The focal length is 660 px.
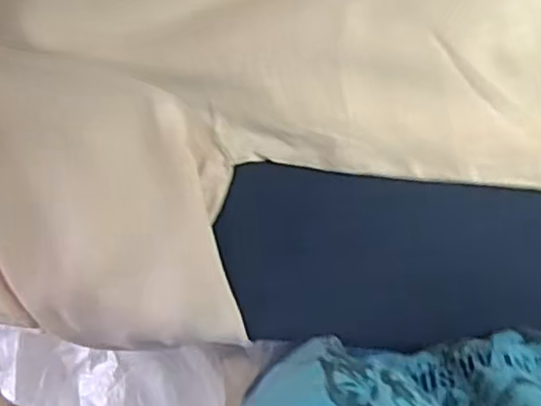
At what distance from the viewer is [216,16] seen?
0.388m

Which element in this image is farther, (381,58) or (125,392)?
(125,392)

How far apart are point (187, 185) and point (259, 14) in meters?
0.110

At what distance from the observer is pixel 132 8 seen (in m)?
0.392

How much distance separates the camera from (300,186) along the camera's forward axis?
15.99 inches

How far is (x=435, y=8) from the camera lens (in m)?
0.372

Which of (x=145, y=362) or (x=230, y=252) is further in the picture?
(x=145, y=362)

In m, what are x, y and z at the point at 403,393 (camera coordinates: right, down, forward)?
(0.054, 0.075, 0.262)

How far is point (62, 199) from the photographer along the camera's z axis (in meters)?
0.407

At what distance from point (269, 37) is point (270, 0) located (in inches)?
0.87

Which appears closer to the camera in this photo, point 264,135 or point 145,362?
point 264,135

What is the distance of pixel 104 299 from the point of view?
0.408 metres

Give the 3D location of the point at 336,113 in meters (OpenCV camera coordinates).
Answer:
(0.040, -0.053, 0.387)

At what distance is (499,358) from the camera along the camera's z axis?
1.047 feet

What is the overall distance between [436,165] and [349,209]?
0.059m

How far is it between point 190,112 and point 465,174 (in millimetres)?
171

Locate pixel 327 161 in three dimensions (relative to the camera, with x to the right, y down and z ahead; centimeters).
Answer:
(3.6, -2.5, 39.8)

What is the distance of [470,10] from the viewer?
0.371m

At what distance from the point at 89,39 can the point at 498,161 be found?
9.99 inches

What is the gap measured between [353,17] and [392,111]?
5.9 cm

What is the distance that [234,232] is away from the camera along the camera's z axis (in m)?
0.407
